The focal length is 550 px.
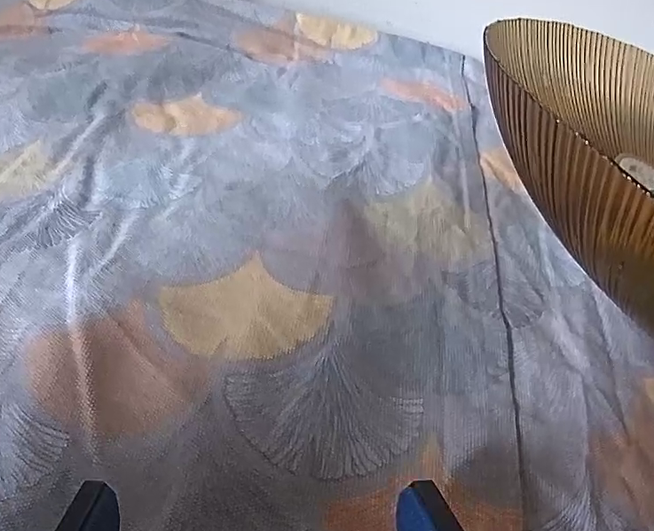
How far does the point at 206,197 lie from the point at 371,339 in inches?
3.78

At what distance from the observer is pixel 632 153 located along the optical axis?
30.0 centimetres

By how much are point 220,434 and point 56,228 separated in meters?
0.116

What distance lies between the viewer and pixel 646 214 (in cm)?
13.0

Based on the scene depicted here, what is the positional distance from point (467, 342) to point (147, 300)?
10.8 centimetres

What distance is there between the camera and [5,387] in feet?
0.463

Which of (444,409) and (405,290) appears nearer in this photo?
(444,409)

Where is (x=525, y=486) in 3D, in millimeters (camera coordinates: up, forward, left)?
(-61, 141, -59)

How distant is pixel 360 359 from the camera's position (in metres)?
0.167

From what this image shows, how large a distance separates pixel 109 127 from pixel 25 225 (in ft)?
0.278

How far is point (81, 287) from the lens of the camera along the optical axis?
0.575 ft

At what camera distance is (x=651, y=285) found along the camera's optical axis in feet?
0.468

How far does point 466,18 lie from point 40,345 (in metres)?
0.382

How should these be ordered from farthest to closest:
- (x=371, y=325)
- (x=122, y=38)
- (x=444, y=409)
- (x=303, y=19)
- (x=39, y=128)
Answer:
1. (x=303, y=19)
2. (x=122, y=38)
3. (x=39, y=128)
4. (x=371, y=325)
5. (x=444, y=409)

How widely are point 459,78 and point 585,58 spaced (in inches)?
3.60

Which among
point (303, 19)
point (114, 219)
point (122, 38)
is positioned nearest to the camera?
point (114, 219)

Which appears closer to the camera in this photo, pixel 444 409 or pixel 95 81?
pixel 444 409

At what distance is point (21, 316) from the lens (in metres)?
0.163

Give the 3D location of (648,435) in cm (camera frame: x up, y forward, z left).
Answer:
(-5.3, 16.0, -11.4)

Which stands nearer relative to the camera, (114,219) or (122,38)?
(114,219)

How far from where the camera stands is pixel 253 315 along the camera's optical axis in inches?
6.93

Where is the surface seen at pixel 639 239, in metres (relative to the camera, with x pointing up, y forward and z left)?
(0.010, 0.137, -0.088)

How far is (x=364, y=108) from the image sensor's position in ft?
0.987
